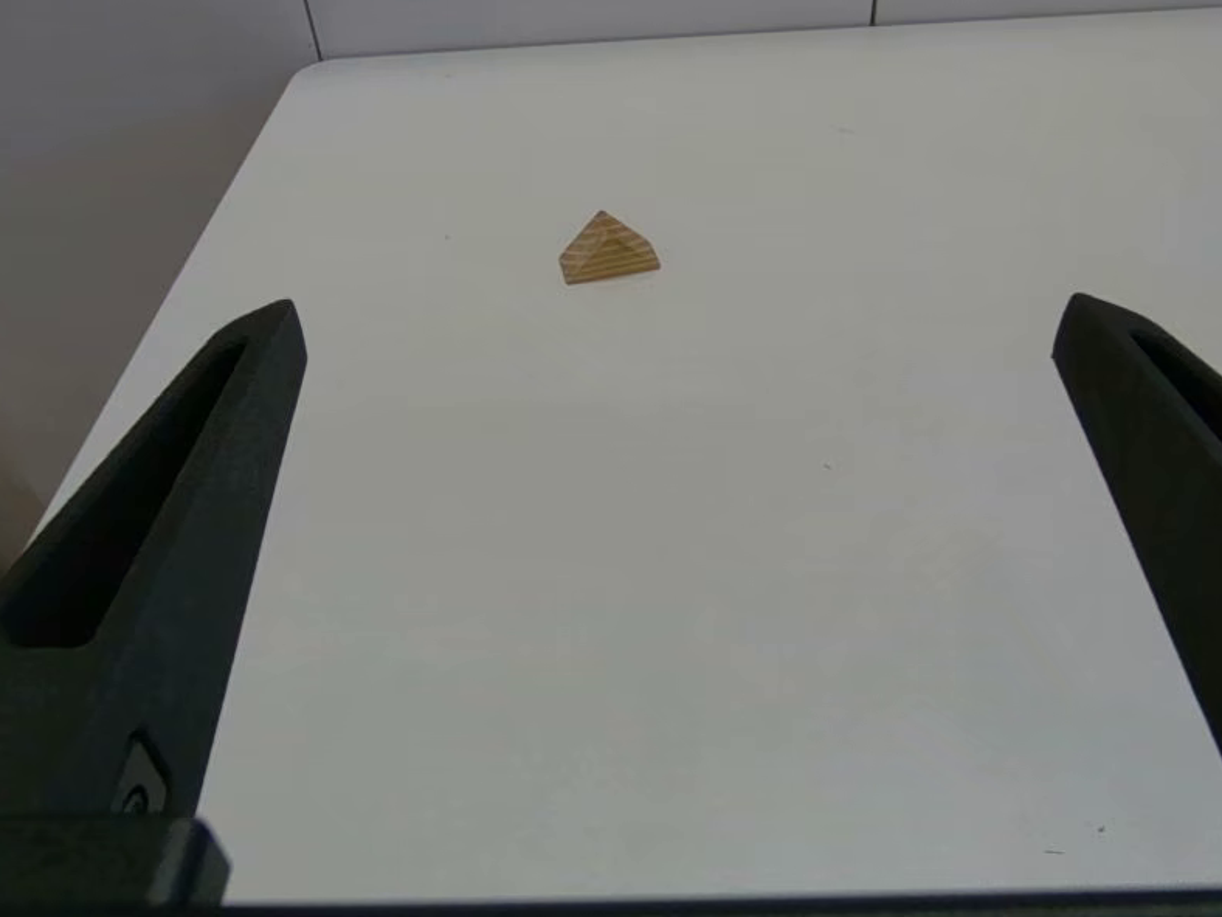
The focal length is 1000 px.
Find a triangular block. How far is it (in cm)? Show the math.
Location: (610, 252)
Edges: (564, 252), (643, 237)
Size in pixels = sqrt((643 - 564)^2 + (252 - 237)^2) = 80 px
Real size ≈ 4.1 cm
Depth = focal length * real size / size in pixels = 1000 * 4.1 / 80 = 51.2 cm
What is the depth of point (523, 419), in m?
0.428
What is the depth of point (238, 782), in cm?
31.1
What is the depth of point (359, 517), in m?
0.390
